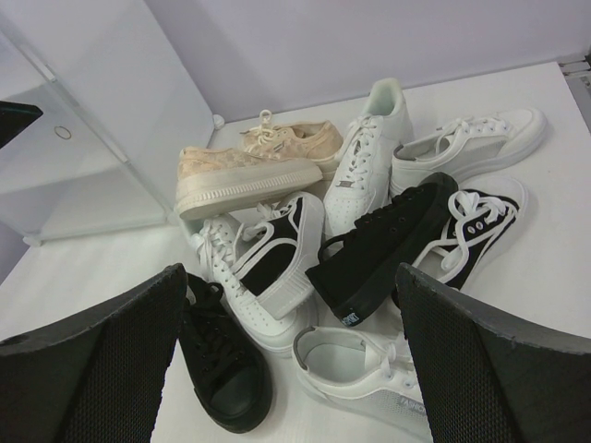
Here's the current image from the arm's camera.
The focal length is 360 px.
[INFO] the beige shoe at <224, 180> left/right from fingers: left 3 in
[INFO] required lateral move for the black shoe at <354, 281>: right
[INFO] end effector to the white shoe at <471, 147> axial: 12 in
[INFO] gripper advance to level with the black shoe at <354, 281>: 4 in
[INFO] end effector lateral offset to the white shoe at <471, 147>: right 10 in
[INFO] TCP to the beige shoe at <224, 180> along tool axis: 10 in
